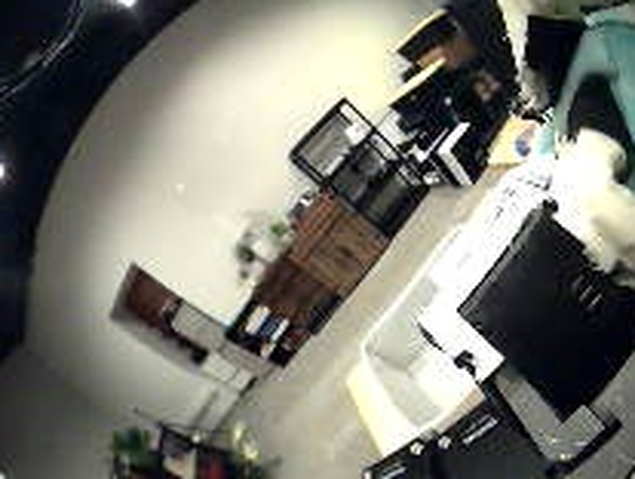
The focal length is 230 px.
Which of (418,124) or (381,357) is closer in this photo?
(381,357)

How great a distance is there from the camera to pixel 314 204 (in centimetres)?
232.8

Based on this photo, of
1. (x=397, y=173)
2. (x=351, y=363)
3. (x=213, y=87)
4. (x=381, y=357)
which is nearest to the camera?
(x=381, y=357)

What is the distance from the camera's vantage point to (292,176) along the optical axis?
2.629 metres

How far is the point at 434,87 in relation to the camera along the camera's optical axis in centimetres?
204.1

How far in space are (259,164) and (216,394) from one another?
10.362ft

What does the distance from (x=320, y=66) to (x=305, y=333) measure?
3.245 metres

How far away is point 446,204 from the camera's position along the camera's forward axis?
2.143 meters

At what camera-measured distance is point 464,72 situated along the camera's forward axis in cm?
193.1

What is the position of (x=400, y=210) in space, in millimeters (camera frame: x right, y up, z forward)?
(1040, 381, 2819)

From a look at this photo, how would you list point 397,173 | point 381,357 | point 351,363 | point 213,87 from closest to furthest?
point 381,357, point 351,363, point 213,87, point 397,173

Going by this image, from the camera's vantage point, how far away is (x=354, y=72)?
8.285 feet

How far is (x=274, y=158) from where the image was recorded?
2555mm

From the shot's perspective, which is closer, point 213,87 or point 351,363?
point 351,363

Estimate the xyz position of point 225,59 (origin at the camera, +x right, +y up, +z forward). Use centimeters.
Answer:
(-114.3, 207.4, 223.7)

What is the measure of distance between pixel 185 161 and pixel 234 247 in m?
1.102

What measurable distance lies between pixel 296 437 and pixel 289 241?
192.8 centimetres

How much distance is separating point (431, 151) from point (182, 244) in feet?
9.343

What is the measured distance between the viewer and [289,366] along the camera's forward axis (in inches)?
101.22

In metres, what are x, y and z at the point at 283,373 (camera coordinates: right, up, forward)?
(-0.453, -1.606, 2.584)

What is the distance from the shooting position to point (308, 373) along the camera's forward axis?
2179 mm

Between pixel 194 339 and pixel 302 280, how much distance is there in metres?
1.591

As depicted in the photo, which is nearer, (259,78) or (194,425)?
(259,78)
